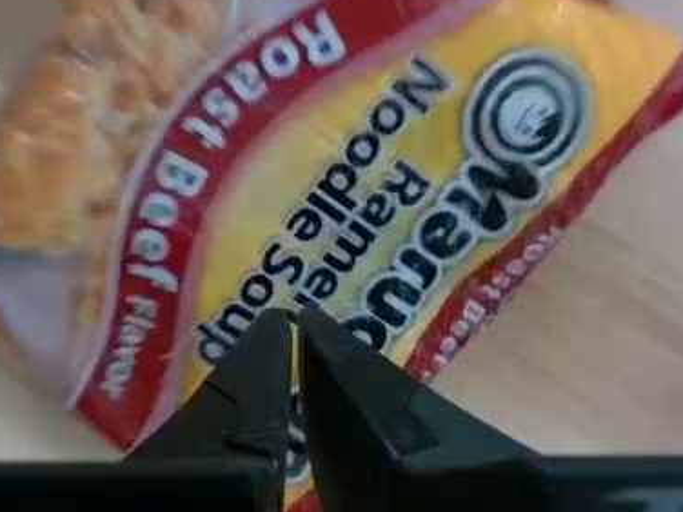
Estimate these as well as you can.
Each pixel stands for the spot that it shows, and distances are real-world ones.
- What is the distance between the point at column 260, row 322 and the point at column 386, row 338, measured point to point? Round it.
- 3 cm.
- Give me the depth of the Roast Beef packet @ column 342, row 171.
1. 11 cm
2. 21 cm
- 1
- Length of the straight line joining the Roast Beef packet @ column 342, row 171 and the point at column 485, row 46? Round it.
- 3 cm.
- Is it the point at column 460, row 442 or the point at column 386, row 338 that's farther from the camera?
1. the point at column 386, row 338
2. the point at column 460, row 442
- 1
